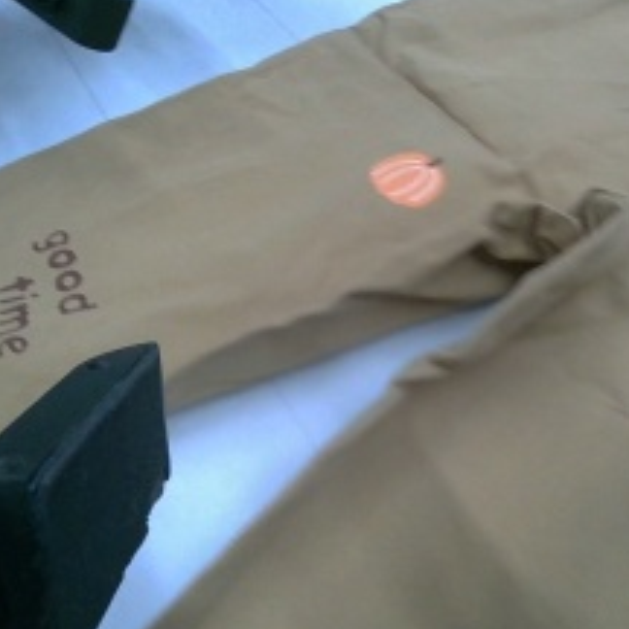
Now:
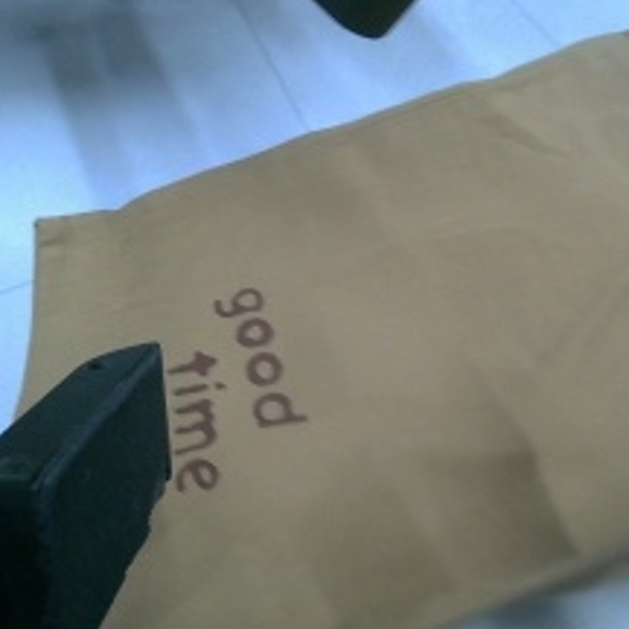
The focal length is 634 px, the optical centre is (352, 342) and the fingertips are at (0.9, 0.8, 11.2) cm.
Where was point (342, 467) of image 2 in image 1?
[121, 330]
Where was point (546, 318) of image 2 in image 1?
[270, 219]
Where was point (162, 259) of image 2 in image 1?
out of view
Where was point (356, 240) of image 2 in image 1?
[139, 189]
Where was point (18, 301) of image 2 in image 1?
out of view
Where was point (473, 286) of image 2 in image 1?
[222, 207]
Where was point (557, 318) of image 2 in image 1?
[277, 218]
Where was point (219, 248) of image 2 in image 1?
[35, 208]
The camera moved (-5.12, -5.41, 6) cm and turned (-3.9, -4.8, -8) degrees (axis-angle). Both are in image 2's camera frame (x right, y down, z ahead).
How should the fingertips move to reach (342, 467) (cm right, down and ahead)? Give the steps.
Match in image 1: (121, 330)
Lens distortion: small
Corrected for the turn = (121, 330) rotated by (3.9, 4.8, 8) degrees = (185, 260)
Parallax in y = 260 - 467 = -207 px
Pixels from centre = 260 - 342 = -82 px
Depth = (focal length * move down - pixels from centre * move ahead) / parallax = (634 * (-5.41) - (-82) * 6) / (-207) = (-3429.94 - (-492)) / (-207) = -2937.94 / (-207) = 14.2 cm
Right of the camera = (x - centre x) * depth / focal length = (342 - 352) * 14.2 / 634 = -0.2 cm
Down from the camera = (y - centre y) * depth / focal length = (467 - 342) * 14.2 / 634 = 2.8 cm
From the fingertips = (right, down, depth) - fingertips = (-0.2, 2.8, 14.2) - (0.9, 0.8, 11.2) = (-1.1, 2.0, 3.0) cm
Would the fingertips close on that exact spot? no
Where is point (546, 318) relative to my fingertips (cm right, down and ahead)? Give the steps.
Match in image 1: (270, 219)
Lens distortion: small
Corrected for the turn = (270, 219) rotated by (3.9, 4.8, 8) degrees = (344, 168)
Parallax in x = 344 - 546 = -202 px
Pixels from centre = 344 - 352 = -8 px
Depth = (focal length * move right - pixels from centre * move ahead) / parallax = (634 * (-5.12) - (-8) * 6) / (-202) = (-3246.08 - (-48)) / (-202) = -3198.08 / (-202) = 15.8 cm
Right of the camera = (x - centre x) * depth / focal length = (546 - 352) * 15.8 / 634 = 4.8 cm
Down from the camera = (y - centre y) * depth / focal length = (318 - 342) * 15.8 / 634 = -0.6 cm
From the fingertips = (right, down, depth) - fingertips = (4.8, -0.6, 15.8) - (0.9, 0.8, 11.2) = (3.9, -1.4, 4.6) cm
Would the fingertips close on that exact spot? no
